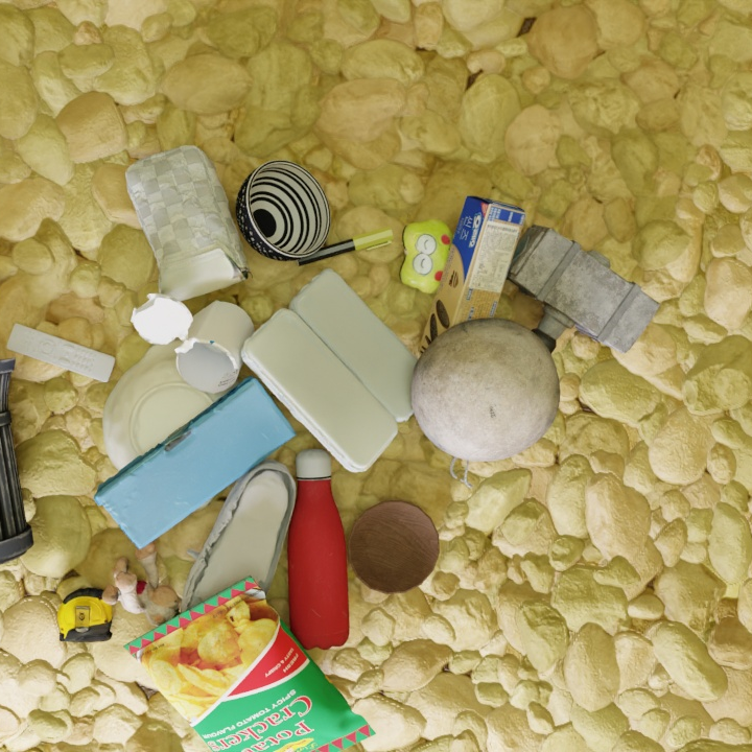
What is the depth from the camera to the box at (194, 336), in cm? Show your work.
Edge pixels: (133, 326), (253, 326)
Real span across the line of sight ≈ 14.1 cm
Span in pixels = 253 - 133 = 120 px
Focal length ≈ 960 px
Distance = focal length · real span / span in pixels = 960 · 14.1 / 120 = 112.8 cm
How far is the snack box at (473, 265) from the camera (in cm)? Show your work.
Edge pixels: (475, 197), (422, 351)
Real span across the line of sight ≈ 19.7 cm
Span in pixels = √((475 - 422)² + (351 - 197)²) = 163 px
Distance = focal length · real span / span in pixels = 960 · 19.7 / 163 = 116.0 cm
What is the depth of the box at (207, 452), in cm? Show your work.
Edge pixels: (115, 522), (276, 405)
Real span across the line of sight ≈ 23.4 cm
Span in pixels = √((276 - 115)² + (522 - 405)²) = 199 px
Distance = focal length · real span / span in pixels = 960 · 23.4 / 199 = 112.9 cm
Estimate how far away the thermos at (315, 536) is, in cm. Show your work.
Edge pixels: (314, 449), (320, 649)
Real span across the line of sight ≈ 24.5 cm
Span in pixels = √((320 - 314)² + (649 - 449)²) = 200 px
Distance = focal length · real span / span in pixels = 960 · 24.5 / 200 = 117.6 cm
